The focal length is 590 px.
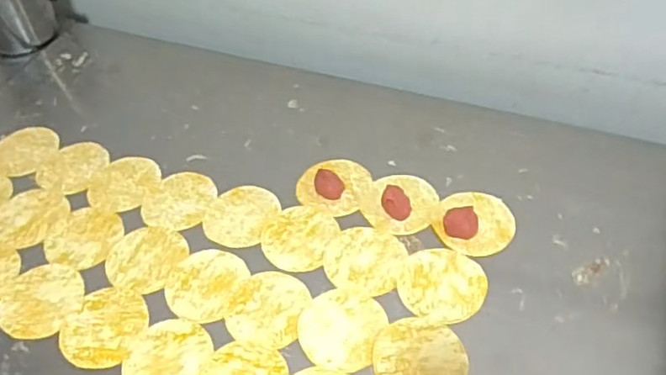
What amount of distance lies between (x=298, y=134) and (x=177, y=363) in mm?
305

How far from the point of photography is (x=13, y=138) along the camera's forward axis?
726 mm

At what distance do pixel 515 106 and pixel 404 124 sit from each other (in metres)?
0.155

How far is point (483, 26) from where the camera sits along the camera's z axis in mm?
715

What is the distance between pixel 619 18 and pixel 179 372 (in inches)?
23.13

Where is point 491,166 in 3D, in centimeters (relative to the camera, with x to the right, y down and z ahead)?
(18.0, -2.3, 67.0)

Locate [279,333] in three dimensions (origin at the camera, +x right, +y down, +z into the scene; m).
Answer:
(-0.050, 0.136, 0.552)

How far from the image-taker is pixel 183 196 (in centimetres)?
66.8

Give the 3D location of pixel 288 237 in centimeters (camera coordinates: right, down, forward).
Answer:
(-4.7, 5.3, 62.3)

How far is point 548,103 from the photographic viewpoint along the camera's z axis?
2.433ft

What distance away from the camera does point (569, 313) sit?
1.802ft

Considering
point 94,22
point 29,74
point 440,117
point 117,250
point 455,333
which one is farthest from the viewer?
point 94,22

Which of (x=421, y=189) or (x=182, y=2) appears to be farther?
(x=182, y=2)

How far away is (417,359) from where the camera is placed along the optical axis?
52.8 cm

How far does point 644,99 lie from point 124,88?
2.155 feet

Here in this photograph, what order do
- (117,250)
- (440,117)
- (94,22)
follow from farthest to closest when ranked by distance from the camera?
(94,22)
(440,117)
(117,250)

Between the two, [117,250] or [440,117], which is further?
[440,117]

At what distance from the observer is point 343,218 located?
0.635 meters

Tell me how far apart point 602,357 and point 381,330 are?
0.196 m

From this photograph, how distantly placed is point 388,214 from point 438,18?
0.266m

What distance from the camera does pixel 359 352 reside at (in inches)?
20.99

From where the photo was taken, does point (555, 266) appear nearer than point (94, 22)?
Yes

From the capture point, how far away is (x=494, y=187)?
0.651 m
